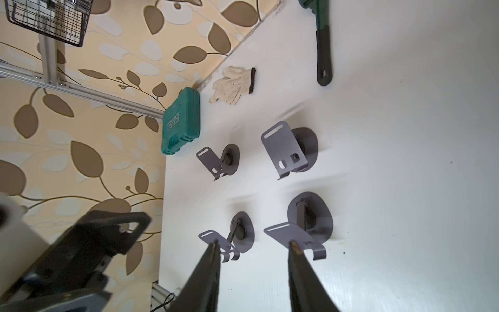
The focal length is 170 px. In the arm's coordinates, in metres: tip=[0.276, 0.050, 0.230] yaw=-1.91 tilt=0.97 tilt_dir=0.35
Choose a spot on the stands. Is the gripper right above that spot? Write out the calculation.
Stands: pixel (290, 149)
Where the gripper would land: (360, 218)
Offset right in the image ≈ -0.085 m
Offset up in the image ≈ 0.103 m
Image right, in the arm's axes = (cos(yaw), sin(yaw)) = (cos(-1.91), sin(-1.91)) = (-0.333, -0.943)
Image up, in the arm's axes = (-sin(yaw), cos(yaw)) = (0.943, -0.333)
Move = offset right × image right + offset up × image up = -0.085 × (-0.333, -0.943) + 0.103 × (0.943, -0.333) = (0.125, 0.046) m
Target = tip + move = (0.276, 0.050) + (0.125, 0.046) = (0.401, 0.096) m
Length of the move = √(0.125² + 0.046²) = 0.133 m
Lined up (within 0.02 m)? 0.133 ≥ 0.02, so no
